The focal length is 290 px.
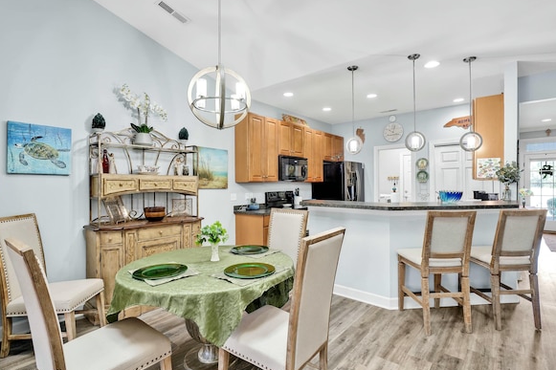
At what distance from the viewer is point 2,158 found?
238cm

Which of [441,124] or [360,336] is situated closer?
[360,336]

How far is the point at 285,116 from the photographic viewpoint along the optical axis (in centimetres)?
541

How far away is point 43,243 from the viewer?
2.60 meters

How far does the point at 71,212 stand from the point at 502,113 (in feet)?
17.6

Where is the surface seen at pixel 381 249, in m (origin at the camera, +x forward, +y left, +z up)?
(2.92, -1.06, -0.66)

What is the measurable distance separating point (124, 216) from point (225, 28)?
89.1 inches

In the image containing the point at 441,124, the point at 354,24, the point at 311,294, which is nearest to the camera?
the point at 311,294

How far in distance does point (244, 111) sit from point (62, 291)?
6.39 ft

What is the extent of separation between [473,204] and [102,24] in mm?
4208

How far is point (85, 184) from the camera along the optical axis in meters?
2.87

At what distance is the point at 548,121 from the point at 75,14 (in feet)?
27.9

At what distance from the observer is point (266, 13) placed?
9.21 feet

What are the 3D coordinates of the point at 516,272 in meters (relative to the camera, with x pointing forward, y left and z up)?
(3.01, -2.55, -0.94)

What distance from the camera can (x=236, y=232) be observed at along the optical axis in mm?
4541

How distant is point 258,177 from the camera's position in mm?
4540

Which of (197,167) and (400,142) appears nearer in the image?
(197,167)

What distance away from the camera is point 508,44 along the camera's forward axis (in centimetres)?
307

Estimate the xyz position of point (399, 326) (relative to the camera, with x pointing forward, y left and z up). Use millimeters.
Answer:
(2479, -1068, -1244)

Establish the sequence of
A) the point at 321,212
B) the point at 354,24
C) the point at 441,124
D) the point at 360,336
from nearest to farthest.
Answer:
the point at 360,336
the point at 354,24
the point at 321,212
the point at 441,124

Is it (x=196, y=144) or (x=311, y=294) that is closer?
(x=311, y=294)

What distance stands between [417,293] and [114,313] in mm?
2715

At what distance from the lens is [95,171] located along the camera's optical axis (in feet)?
9.50
